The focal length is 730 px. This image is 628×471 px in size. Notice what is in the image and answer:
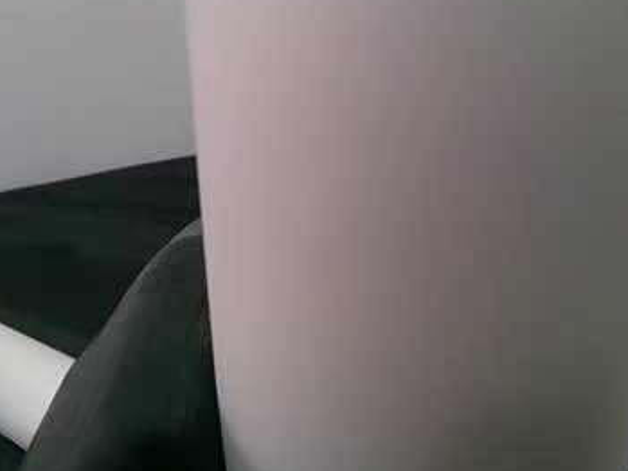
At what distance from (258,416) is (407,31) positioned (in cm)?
3.2

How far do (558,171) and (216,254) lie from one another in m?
0.027

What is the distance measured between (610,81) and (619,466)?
3.2cm

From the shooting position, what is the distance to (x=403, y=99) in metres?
0.050

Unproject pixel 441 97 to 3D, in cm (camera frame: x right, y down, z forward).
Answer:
(0.9, -1.0, 5.0)

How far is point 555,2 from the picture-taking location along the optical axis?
46mm

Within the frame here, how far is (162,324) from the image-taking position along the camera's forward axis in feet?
0.213

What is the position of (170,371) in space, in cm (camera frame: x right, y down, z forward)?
(-1.2, 1.1, 6.1)

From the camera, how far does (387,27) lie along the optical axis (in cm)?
4.8

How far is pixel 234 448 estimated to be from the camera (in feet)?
0.206

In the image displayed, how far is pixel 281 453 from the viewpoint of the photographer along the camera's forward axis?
59 millimetres

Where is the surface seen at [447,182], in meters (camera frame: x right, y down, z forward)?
(0.010, -0.004, 0.053)

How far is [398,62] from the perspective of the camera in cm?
4.9

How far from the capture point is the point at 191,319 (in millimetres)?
66

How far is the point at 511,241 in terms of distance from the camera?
0.055 meters
